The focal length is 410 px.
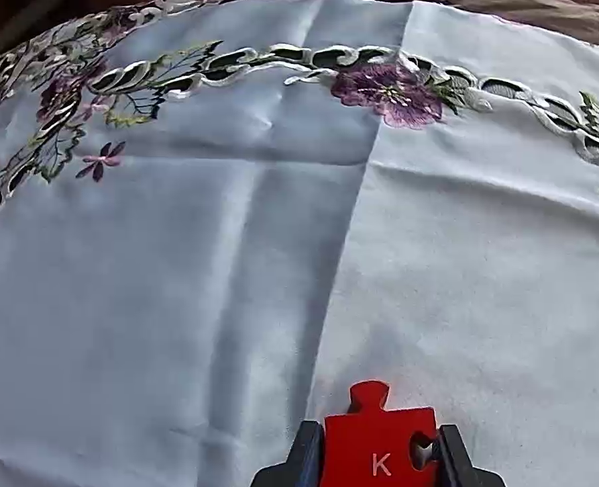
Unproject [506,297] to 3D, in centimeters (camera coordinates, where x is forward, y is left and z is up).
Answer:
(13.4, -7.4, -1.8)

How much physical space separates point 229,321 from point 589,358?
0.427ft

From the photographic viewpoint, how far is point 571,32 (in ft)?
1.026

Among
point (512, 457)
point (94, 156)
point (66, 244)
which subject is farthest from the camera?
point (94, 156)

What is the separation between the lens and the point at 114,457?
0.115 m

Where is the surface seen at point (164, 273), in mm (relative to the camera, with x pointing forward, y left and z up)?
(153, 52, -10)

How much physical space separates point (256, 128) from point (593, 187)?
0.165m

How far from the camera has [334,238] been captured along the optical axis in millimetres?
154

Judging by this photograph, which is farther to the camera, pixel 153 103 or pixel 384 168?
pixel 153 103

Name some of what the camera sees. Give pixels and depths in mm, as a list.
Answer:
- cloth (179, 295): 147 mm

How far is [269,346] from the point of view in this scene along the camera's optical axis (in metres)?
0.132

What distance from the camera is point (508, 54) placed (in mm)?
231

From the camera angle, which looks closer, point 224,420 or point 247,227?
point 224,420

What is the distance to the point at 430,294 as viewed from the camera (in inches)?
5.41

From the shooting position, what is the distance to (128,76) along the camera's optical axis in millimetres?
248

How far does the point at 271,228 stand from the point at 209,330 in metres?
0.046

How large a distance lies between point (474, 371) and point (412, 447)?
0.036 m

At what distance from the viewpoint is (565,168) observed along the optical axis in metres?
0.168
